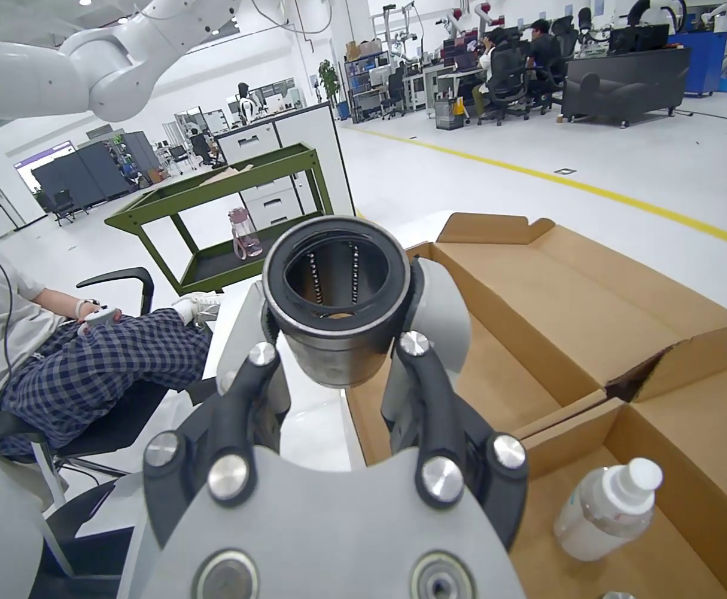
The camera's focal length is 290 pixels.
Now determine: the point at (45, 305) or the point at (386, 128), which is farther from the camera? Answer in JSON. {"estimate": "point at (386, 128)"}
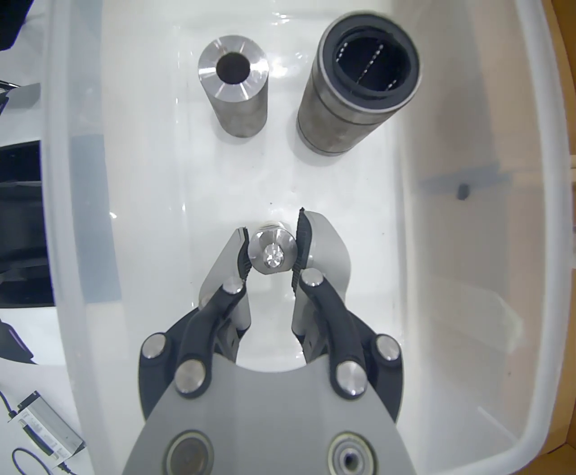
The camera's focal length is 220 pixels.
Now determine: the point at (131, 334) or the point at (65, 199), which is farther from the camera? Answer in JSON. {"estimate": "point at (131, 334)"}
